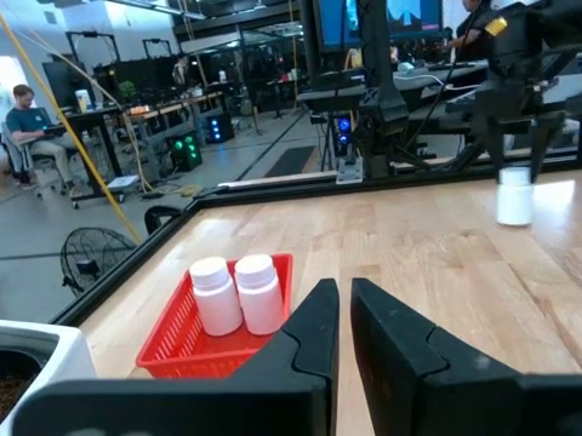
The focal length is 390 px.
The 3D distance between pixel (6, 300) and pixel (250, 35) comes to 3.58 metres.
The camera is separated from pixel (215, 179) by 3.57 metres.
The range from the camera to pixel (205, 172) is 3.87 metres.
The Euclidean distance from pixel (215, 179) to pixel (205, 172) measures 0.35 metres.
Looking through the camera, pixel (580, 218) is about 0.49 metres away.
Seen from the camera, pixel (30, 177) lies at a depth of 4.74 metres.
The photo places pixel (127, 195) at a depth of 4.09 metres.
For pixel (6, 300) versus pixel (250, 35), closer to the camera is pixel (6, 300).
